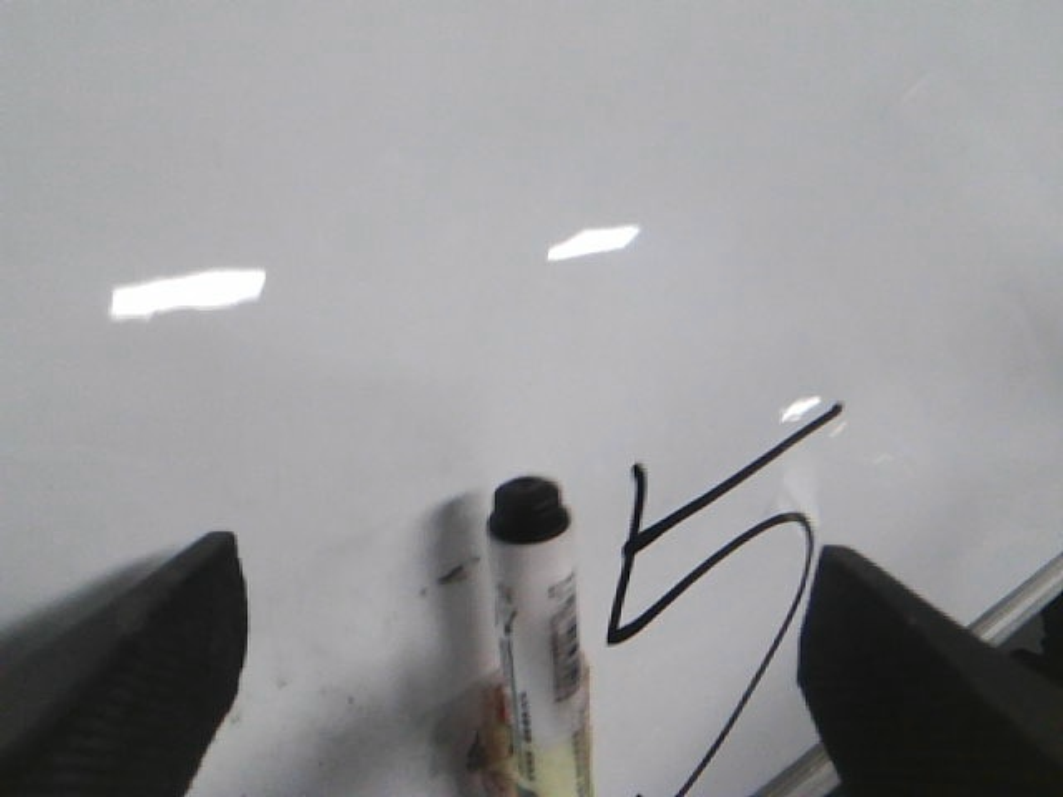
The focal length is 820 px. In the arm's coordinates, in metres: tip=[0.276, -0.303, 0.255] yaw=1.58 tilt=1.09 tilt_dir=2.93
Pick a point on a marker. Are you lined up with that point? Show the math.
Marker: at (540, 631)
Spot straight below the gripper: (376, 737)
Error right in the picture ≈ 0.023 m
Error up in the picture ≈ 0.015 m
Picture right, in the arm's axes = (cos(yaw), sin(yaw)) = (cos(1.58), sin(1.58)) = (-0.009, 1.000)
Picture up, in the arm's axes = (-sin(yaw), cos(yaw)) = (-1.000, -0.009)
Move = error right × picture right + error up × picture up = 0.023 × (-0.009, 1.000) + 0.015 × (-1.000, -0.009) = (-0.015, 0.023) m
New position = tip + move = (0.276, -0.303) + (-0.015, 0.023) = (0.261, -0.280) m
Length of the move = √((-0.015)² + 0.023²) = 0.027 m
Lined up (within 0.02 m)? 0.027 ≥ 0.02, so no
